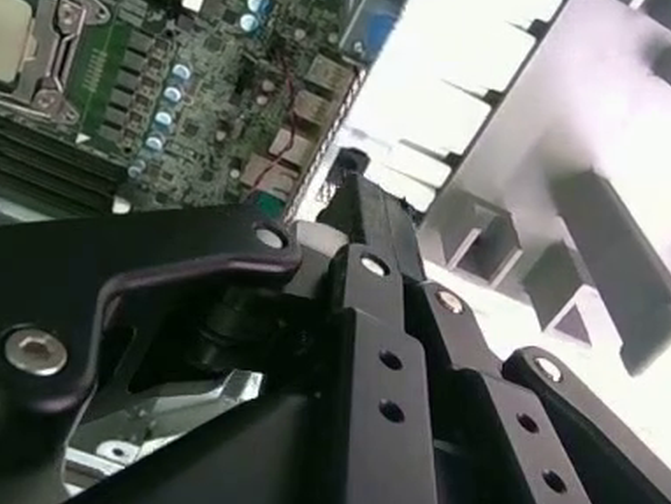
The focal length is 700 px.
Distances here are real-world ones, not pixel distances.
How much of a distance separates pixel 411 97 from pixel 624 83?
211mm

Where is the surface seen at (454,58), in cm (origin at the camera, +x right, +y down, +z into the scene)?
(5.9, -9.7, 35.0)

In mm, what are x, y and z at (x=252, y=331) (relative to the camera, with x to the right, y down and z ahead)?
(-14, 13, 112)

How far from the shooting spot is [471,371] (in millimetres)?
106

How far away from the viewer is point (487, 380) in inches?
4.03

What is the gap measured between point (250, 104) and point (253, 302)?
0.251 metres

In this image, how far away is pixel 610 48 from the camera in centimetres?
34.2

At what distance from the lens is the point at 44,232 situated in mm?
90

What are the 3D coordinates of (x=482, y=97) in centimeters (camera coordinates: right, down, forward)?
(7.6, -8.0, 36.4)

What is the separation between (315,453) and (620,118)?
33.1 centimetres

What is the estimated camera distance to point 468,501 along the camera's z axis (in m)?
0.088

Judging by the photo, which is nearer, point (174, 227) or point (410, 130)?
point (174, 227)

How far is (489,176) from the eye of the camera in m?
0.380

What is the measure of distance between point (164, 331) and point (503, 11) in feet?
0.940

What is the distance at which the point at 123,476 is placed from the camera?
70 millimetres

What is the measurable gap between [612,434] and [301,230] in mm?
65

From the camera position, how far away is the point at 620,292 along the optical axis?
309mm

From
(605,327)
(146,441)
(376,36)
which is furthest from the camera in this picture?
(605,327)

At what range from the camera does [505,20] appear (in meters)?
0.341

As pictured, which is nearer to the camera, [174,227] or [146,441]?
[174,227]

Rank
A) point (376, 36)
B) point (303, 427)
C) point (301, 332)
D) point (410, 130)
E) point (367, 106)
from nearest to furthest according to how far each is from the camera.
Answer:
point (303, 427) → point (301, 332) → point (367, 106) → point (376, 36) → point (410, 130)

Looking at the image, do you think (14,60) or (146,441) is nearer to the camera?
(146,441)

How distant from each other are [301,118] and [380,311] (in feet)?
0.766
